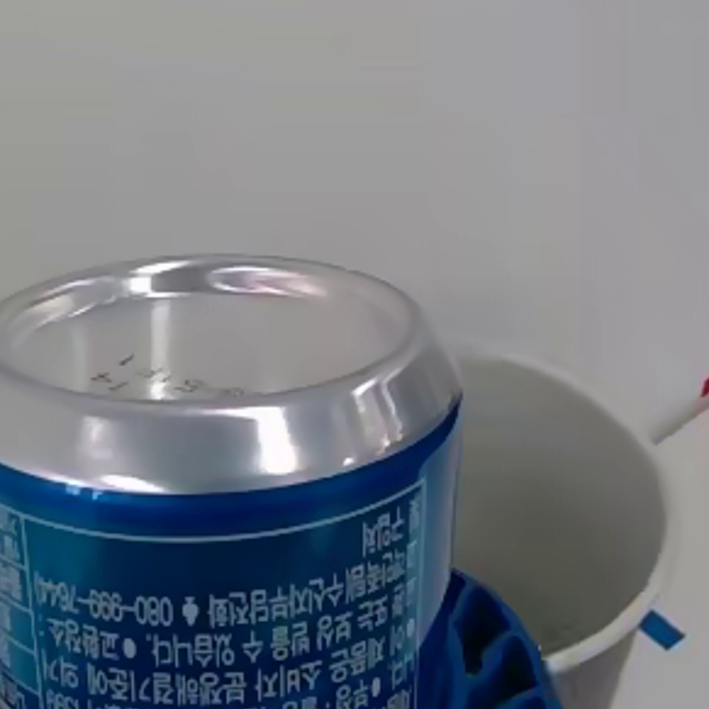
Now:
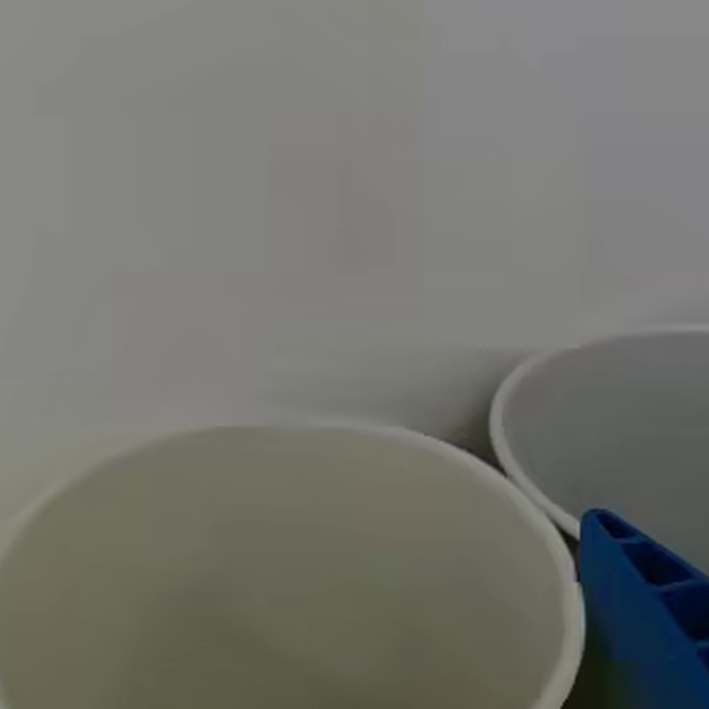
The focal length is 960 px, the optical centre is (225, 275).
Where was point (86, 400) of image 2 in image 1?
out of view
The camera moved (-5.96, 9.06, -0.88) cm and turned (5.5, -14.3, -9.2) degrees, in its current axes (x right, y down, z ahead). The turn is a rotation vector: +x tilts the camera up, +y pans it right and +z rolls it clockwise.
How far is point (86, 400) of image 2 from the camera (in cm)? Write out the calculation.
Match in image 1: out of view, so can't triangulate
Depth by eye ~ 40.5 cm
